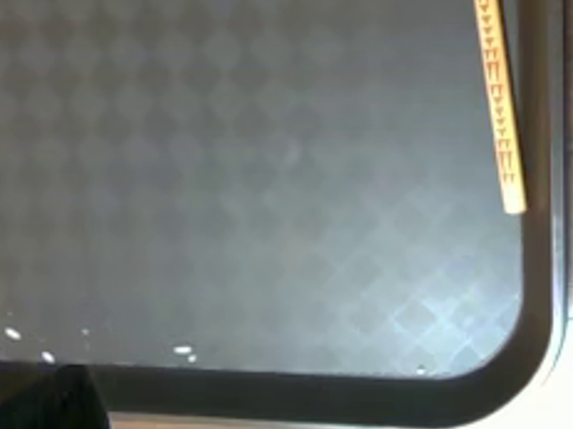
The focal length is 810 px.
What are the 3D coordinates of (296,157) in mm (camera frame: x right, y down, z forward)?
(4, -20, 282)

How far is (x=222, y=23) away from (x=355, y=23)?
0.05 m

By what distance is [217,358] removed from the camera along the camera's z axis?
318mm

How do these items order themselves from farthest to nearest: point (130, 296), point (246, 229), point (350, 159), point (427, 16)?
point (130, 296), point (246, 229), point (350, 159), point (427, 16)

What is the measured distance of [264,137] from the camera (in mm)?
284

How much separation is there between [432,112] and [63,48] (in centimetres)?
13.3

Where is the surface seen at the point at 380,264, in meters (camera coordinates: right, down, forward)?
(0.033, 0.017, 0.283)

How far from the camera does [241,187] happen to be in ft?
0.96

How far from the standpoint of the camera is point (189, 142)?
0.29 m

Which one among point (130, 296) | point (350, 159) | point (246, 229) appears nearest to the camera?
point (350, 159)

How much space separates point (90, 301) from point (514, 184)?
0.550 feet

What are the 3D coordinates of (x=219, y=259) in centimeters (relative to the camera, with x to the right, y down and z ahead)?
(-2.2, 1.5, 30.5)

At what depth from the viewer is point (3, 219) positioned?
0.33m

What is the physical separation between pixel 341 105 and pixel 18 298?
0.15 metres

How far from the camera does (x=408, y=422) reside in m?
0.29

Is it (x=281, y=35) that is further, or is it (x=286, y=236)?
(x=286, y=236)

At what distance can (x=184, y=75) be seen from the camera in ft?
0.94

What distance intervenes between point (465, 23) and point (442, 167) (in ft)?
0.16

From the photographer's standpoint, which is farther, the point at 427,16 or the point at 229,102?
the point at 229,102

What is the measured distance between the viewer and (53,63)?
0.30 metres

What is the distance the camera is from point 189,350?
12.64 inches

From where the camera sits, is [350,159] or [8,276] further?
[8,276]

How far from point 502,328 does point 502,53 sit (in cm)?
9.5
